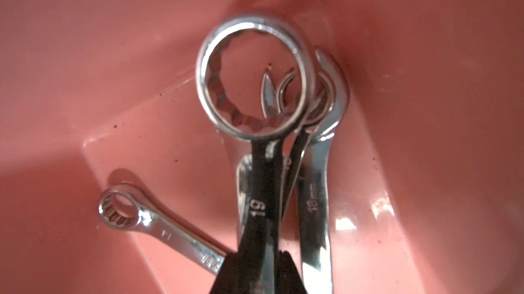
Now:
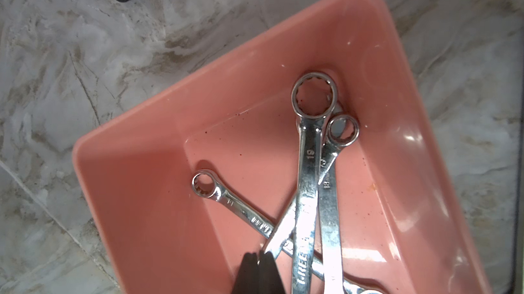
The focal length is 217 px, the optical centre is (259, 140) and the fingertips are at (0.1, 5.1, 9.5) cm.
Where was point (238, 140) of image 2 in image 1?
[169, 135]
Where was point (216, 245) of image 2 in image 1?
out of view
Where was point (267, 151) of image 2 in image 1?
[217, 151]
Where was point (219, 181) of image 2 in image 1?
[145, 202]
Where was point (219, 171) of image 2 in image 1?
[145, 186]
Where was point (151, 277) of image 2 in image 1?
out of view
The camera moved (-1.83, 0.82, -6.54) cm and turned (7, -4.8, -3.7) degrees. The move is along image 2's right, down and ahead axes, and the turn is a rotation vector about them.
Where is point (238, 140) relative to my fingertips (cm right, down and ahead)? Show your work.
Same point in image 1: (169, 135)
Lens distortion: small
With the camera's turn undone = (169, 135) rotated by (-7, 4.8, 3.7) degrees = (189, 156)
Parallax in x = 189 - 238 = -49 px
Pixels from centre = 189 - 259 = -70 px
Depth = (focal length · move right - pixels from centre · move ahead) / parallax = (217 · (-1.83) - (-70) · (-6.54)) / (-49) = (-397.11 - 457.8) / (-49) = -854.91 / (-49) = 17.4 cm
Right of the camera = (x - centre x) · depth / focal length = (238 - 259) · 17.4 / 217 = -1.7 cm
Down from the camera = (y - centre y) · depth / focal length = (140 - 140) · 17.4 / 217 = 0.0 cm
From the fingertips = (right, down, depth) - fingertips = (-1.7, 0.0, 17.4) - (0.1, 5.1, 9.5) = (-1.8, -5.1, 7.9) cm
If I closed now, would that point be between the fingertips? no
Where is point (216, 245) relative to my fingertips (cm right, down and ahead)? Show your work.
Same point in image 1: out of view, so can't triangulate
Depth ≈ 17.5 cm
Right of the camera ≈ -3.4 cm
Down from the camera ≈ 7.9 cm
From the fingertips = (right, down, depth) - fingertips = (-3.4, 7.9, 17.5) - (0.1, 5.1, 9.5) = (-3.5, 2.8, 8.0) cm
If I closed now, would that point be between the fingertips? no
